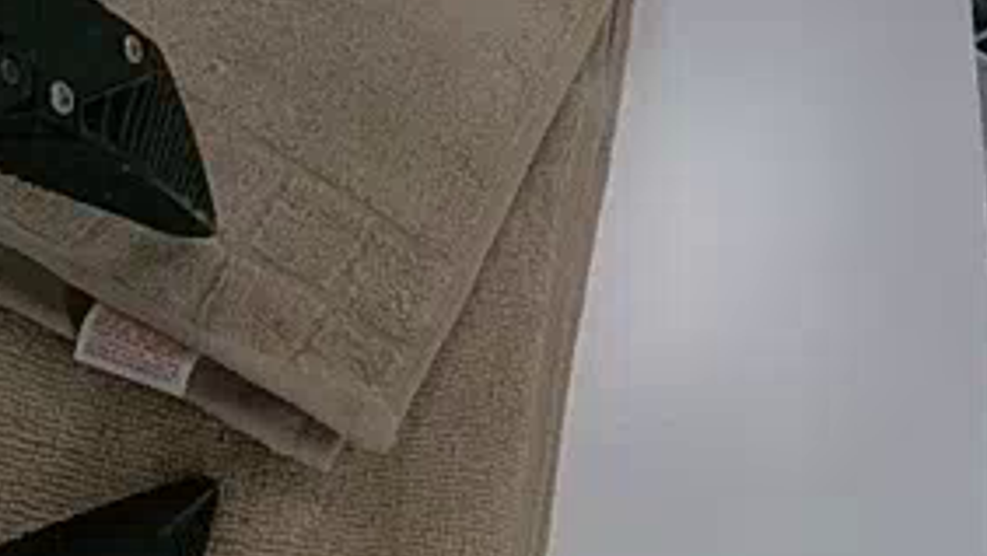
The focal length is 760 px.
Input: Could you tell me whether the white label at (127, 347) would fit into a gap 33 millimeters wide?
Output: Yes.
Input: What's the camera depth reading for the white label at (127, 347)? I need it in millimeters. Digits only.
Output: 182
Input: Report the longest visible dimension of the white label at (127, 347). I need it in millimeters. Digits only.
Output: 27
Input: What's the z-distance of the towel at (379, 54) from the camera? I need it in millimeters. Digits only.
Output: 241
